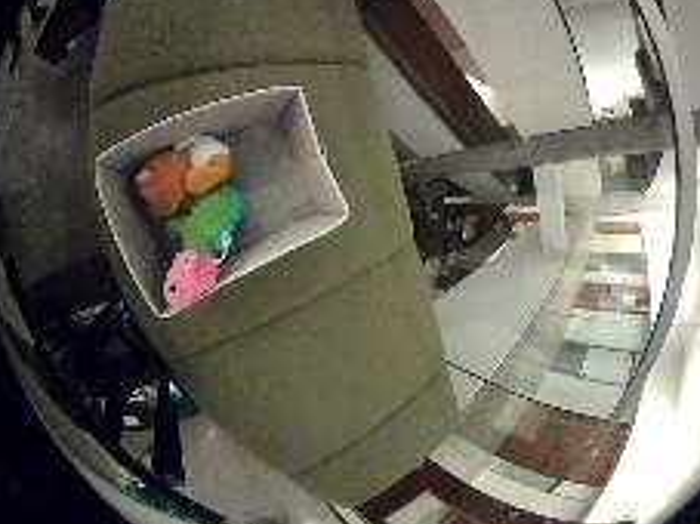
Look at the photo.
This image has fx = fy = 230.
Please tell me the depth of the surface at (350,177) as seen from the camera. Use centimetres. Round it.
56 centimetres.
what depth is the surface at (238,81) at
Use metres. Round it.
0.39 metres.
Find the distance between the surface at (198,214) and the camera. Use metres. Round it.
0.34 metres.
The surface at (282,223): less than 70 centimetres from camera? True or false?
True.
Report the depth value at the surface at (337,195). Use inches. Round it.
15 inches.
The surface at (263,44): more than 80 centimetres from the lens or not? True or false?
False.
